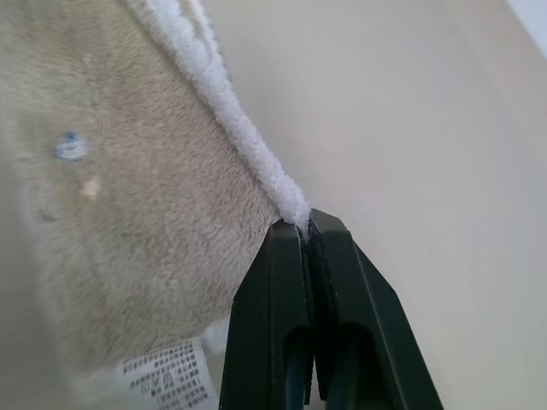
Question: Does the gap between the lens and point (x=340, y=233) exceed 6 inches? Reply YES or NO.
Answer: NO

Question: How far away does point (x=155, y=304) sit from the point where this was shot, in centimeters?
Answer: 10.5 centimeters

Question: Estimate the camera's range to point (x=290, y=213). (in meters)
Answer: 0.091 meters

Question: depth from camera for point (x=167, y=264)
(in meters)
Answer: 0.107 meters

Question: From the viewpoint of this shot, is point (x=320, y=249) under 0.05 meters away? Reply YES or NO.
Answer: NO

